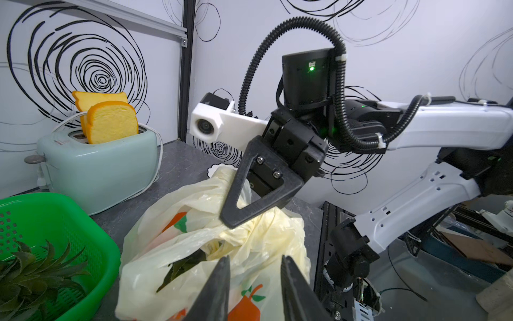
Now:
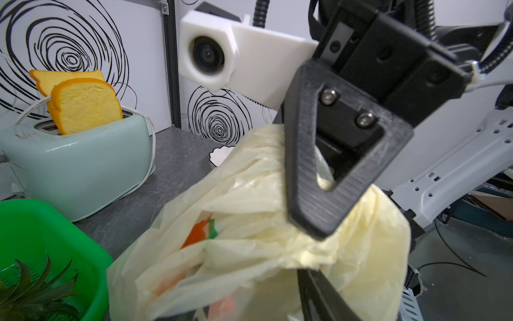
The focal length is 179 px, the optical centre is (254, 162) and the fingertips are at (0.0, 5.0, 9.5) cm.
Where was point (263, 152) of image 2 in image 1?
[222, 182]
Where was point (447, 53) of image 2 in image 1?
[320, 146]
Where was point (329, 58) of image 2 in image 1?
[270, 135]
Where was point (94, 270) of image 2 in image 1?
[103, 255]
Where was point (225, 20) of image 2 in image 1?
[217, 109]
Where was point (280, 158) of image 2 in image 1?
[227, 189]
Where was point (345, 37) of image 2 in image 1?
[275, 128]
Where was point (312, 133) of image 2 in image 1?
[243, 179]
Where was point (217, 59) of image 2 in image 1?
[210, 128]
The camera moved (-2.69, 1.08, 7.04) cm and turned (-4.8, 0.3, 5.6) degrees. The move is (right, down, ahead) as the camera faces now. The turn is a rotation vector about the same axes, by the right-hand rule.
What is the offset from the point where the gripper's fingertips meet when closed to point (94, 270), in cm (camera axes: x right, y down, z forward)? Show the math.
Match in image 1: (103, 255)
Lens distortion: small
Without the rotation = (103, 255) rotated by (4.8, -0.3, -5.6) degrees = (116, 251)
Parallax in x = 116 − 94 = 22 px
Pixels from centre = 116 − 254 = -138 px
Depth = (focal length × move right − pixels from centre × move ahead) / parallax = (179 × (-2.69) − (-138) × 7.04) / 22 = (-481.51 − (-971.52)) / 22 = 490.01 / 22 = 22.3 cm
Right of the camera ≈ -20.1 cm
Down from the camera ≈ 12.6 cm
From the fingertips = (right, down, depth) − fingertips = (-20.1, 12.6, 22.3) − (0.0, 5.0, 9.5) = (-20.1, 7.6, 12.8) cm
Is that point where the fingertips would close? no
